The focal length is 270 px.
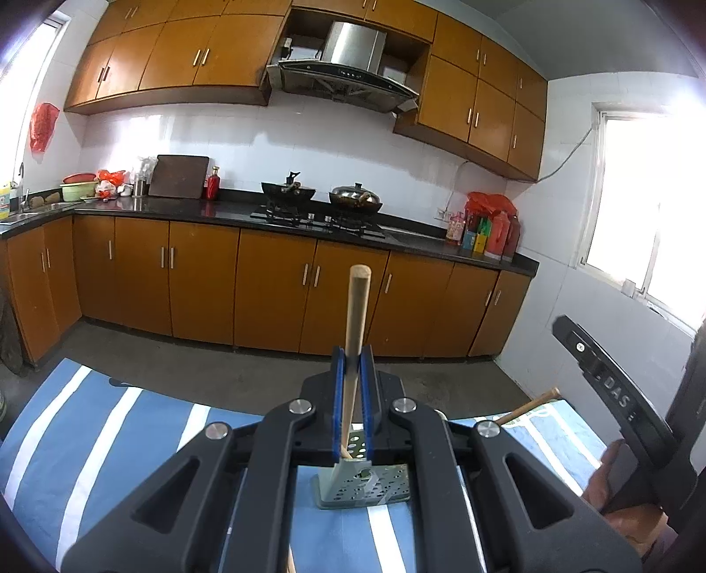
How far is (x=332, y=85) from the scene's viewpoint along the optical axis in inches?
48.86

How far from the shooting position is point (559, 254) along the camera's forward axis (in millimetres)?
1449

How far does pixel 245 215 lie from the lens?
4.240ft

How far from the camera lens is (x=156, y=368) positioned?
109.4cm

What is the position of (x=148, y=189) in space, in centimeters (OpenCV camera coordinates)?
(-139.0, -66.9, 137.7)

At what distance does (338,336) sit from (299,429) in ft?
4.782

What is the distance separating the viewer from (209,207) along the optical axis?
1.311 metres

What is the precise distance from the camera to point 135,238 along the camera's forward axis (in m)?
1.049

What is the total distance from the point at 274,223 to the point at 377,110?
110.9cm

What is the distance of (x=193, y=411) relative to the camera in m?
0.338

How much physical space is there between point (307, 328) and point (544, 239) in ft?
5.707

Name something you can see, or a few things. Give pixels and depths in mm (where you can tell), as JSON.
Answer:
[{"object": "upright wooden chopstick", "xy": [356, 318], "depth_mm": 104}, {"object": "blue striped tabletop", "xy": [110, 432]}, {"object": "perforated holder", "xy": [363, 485], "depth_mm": 238}]

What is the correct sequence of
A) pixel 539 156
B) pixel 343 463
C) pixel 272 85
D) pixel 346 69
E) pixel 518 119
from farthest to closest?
1. pixel 539 156
2. pixel 518 119
3. pixel 272 85
4. pixel 346 69
5. pixel 343 463

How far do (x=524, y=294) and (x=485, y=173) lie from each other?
1.027 m

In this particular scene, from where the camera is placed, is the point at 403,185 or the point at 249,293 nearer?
the point at 249,293

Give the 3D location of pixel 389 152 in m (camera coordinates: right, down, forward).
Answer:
(0.259, -0.942, 1.717)

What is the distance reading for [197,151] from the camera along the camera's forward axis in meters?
1.434

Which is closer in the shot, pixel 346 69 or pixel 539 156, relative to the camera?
pixel 346 69
